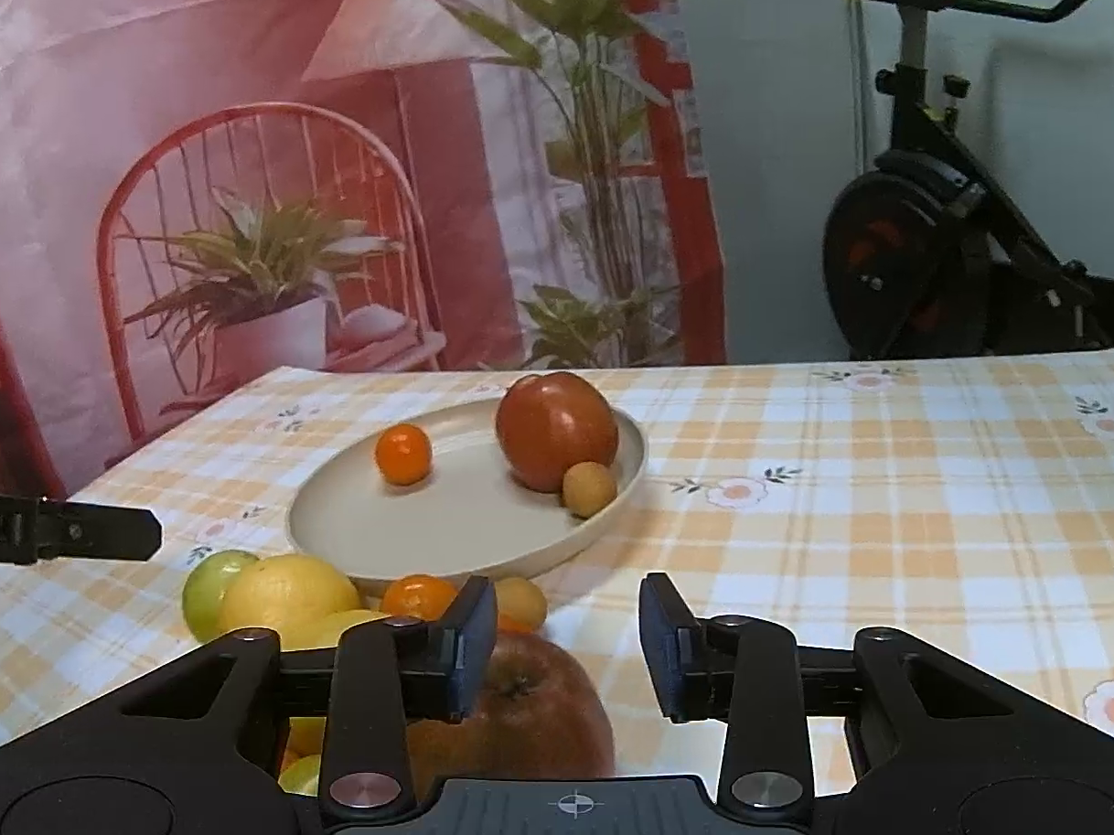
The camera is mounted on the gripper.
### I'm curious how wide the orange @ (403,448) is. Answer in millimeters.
Around 34 millimetres

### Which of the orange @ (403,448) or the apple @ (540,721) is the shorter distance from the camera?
The apple

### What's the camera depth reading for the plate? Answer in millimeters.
Around 356 millimetres

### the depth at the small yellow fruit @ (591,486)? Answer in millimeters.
Around 328 millimetres

